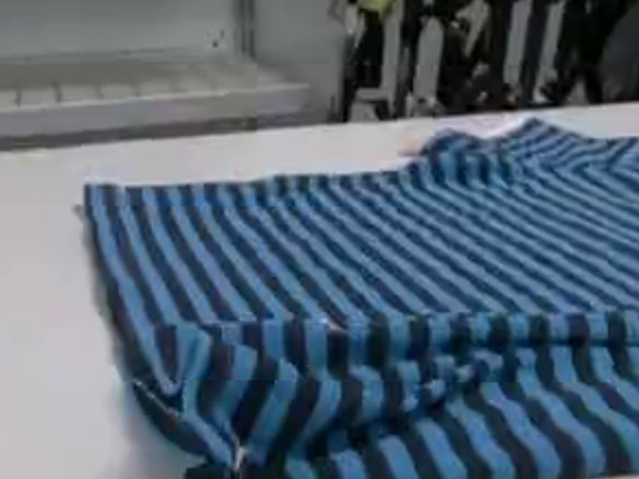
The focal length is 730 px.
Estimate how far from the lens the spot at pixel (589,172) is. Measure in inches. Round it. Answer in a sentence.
The range from the camera to the spot at pixel (589,172) is 22 in.
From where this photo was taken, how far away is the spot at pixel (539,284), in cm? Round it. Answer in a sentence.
The range from the camera to the spot at pixel (539,284) is 38 cm.
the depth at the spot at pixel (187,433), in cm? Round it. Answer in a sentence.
The spot at pixel (187,433) sits 24 cm from the camera.
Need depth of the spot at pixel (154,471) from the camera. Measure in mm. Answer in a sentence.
The spot at pixel (154,471) is at a depth of 236 mm.
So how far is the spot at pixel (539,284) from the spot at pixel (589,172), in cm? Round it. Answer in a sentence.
The direct distance between the spot at pixel (539,284) and the spot at pixel (589,172) works out to 21 cm.
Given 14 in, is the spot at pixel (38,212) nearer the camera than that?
Nope
